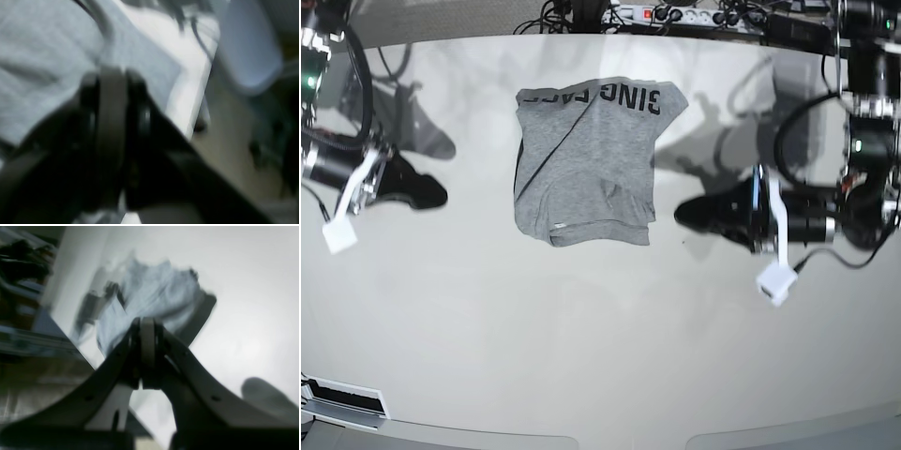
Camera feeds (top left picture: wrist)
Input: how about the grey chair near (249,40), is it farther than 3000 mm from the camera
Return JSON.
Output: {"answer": false}
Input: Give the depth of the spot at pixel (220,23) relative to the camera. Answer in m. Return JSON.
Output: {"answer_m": 0.557}
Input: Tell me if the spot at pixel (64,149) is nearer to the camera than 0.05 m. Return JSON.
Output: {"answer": false}
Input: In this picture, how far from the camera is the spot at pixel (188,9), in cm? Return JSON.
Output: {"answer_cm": 51.0}
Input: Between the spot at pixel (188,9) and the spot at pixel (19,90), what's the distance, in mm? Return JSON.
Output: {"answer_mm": 318}
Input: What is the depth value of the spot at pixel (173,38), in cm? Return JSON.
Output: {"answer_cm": 46.5}
